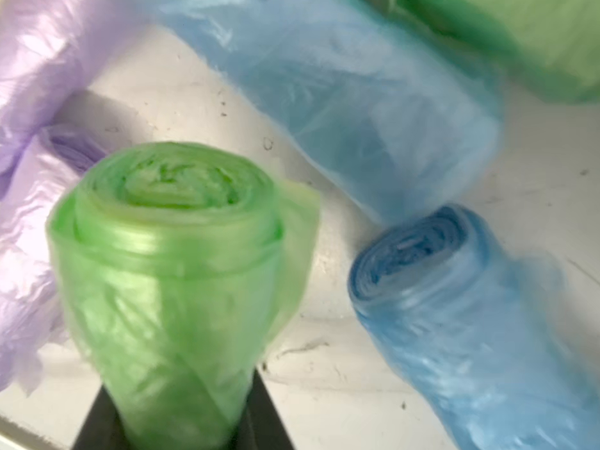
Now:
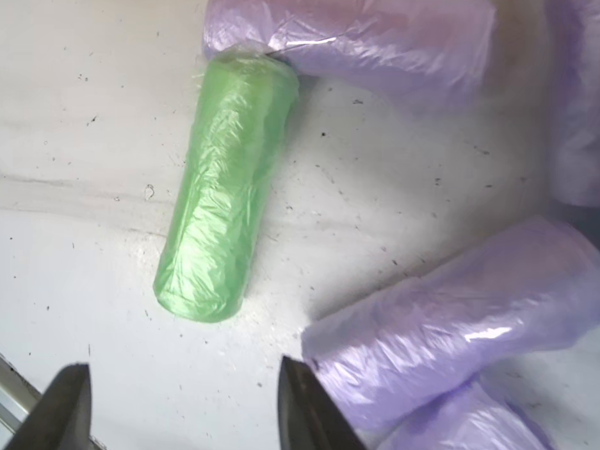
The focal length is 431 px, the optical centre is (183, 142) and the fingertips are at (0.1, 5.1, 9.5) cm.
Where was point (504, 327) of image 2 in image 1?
[25, 63]
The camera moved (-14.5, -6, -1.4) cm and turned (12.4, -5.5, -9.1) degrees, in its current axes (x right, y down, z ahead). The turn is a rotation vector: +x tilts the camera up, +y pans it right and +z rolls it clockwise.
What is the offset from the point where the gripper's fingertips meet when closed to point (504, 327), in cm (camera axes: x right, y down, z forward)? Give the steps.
In image 1: (25, 63)
Lens distortion: small
Corrected for the turn = (25, 63) rotated by (-12.4, 5.5, 9.1) degrees = (80, 138)
Disparity in x = 80 − 504 = -424 px
Pixels from centre = 80 − 183 = -103 px
Depth = (focal length × move right − pixels from centre × move ahead) ÷ disparity = (431 × (-14.5) − (-103) × (-1.4)) ÷ (-424) = (-6249.5 − 144.2) ÷ (-424) = -6393.7 ÷ (-424) = 15.1 cm
Right of the camera ≈ 11.3 cm
Down from the camera ≈ 6.1 cm
From the fingertips = (right, down, depth) − fingertips = (11.3, 6.1, 15.1) − (0.1, 5.1, 9.5) = (11.2, 1.0, 5.6) cm
Between the fingers? no
